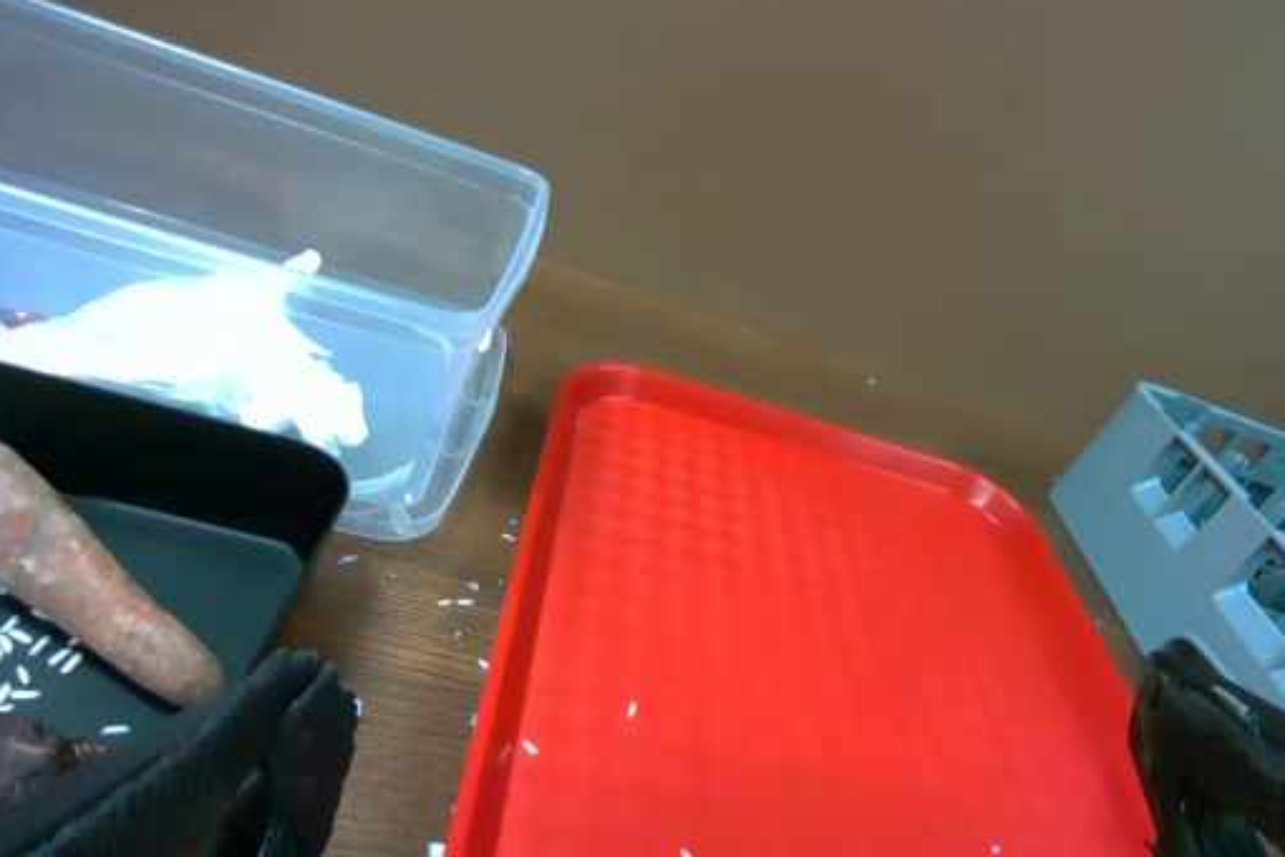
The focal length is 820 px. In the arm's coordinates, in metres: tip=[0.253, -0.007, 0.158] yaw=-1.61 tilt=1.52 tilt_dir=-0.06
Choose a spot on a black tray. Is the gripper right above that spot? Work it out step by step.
Black tray: pixel (205, 495)
Spot straight below the gripper: below the picture
Gap right in the picture ≈ -0.143 m
Gap up in the picture ≈ 0.169 m
Picture right, in the arm's axes = (cos(yaw), sin(yaw)) = (cos(-1.61), sin(-1.61)) = (-0.039, -0.999)
Picture up, in the arm's axes = (-sin(yaw), cos(yaw)) = (0.999, -0.039)
Move = gap right · picture right + gap up · picture up = -0.143 · (-0.039, -0.999) + 0.169 · (0.999, -0.039) = (0.174, 0.136) m
Target = tip + move = (0.253, -0.007) + (0.174, 0.136) = (0.427, 0.129) m
Distance to move = √(0.174² + 0.136²) = 0.221 m
Lined up (within 0.02 m)? 0.221 ≥ 0.02, so no
